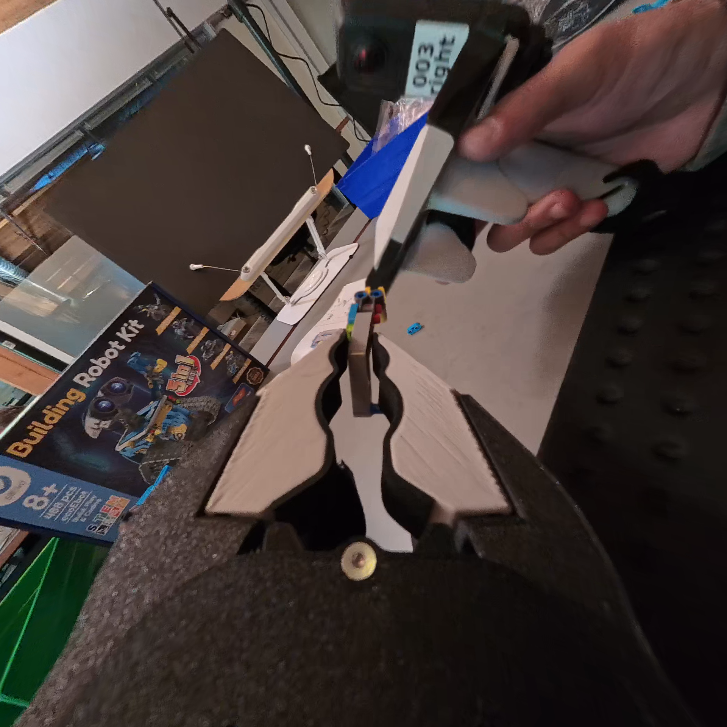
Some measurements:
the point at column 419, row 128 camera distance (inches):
19
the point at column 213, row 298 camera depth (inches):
21
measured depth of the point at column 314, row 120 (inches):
22
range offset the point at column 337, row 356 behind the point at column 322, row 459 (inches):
2
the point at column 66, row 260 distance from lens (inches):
123
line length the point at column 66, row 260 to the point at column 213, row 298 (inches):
154
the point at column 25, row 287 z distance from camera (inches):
115
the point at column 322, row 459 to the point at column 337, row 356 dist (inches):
2
